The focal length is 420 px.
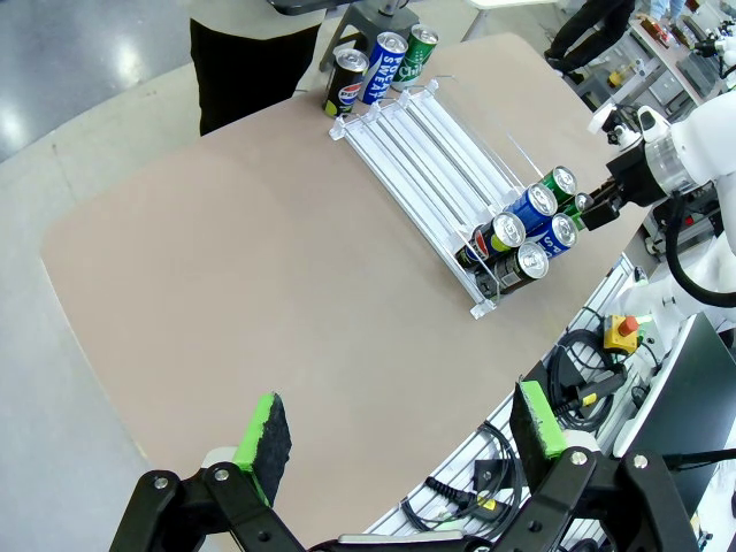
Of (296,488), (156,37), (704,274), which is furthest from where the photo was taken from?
(156,37)

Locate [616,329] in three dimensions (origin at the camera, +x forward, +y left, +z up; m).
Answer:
(0.814, -0.560, -0.109)

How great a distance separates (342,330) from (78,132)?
1.618 m

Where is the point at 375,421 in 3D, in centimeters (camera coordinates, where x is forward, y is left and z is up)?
(53.0, -1.1, -18.6)

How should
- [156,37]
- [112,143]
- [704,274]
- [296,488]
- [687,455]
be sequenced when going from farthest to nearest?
1. [156,37]
2. [112,143]
3. [704,274]
4. [687,455]
5. [296,488]

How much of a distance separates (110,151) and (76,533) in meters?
1.443

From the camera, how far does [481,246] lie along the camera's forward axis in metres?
0.561

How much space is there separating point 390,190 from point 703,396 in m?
0.987

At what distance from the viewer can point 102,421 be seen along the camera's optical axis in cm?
110.6

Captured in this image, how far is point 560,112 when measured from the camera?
2.866 feet

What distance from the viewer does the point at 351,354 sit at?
54.9 centimetres

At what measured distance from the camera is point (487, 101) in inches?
31.27

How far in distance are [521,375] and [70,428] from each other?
4.390 ft

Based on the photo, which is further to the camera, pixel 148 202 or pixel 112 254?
pixel 148 202

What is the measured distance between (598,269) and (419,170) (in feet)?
1.356

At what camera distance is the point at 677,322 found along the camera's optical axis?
30.88 inches

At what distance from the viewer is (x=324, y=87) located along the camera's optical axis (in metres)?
0.678

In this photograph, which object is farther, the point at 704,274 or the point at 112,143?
the point at 112,143

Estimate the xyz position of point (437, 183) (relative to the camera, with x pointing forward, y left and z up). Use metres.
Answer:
(0.672, -0.117, 0.162)

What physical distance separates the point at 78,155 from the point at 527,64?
165.7cm

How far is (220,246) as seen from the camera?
54.2cm

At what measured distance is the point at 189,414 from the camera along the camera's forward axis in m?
0.465

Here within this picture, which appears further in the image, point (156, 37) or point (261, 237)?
point (156, 37)
